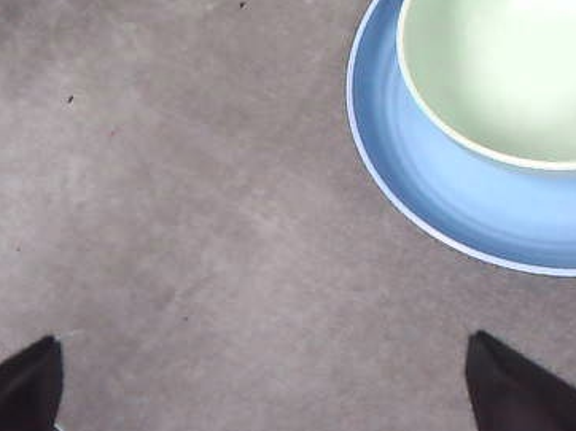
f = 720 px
Prompt: From the gripper's perspective, how far above or below its aim is the green bowl located at <575, 27> (centimetres)?
Response: Up 1.6cm.

Prompt: how far left or right do the fingers have to go to be in line with the green bowl located at <575, 27>
In centimetres, please.
Response: Right 15.4cm.

Prompt: find the forward offset of the green bowl located at <575, 27> from the fingertips along the approach axis
In centimetres, please.
Response: ~25.7cm.

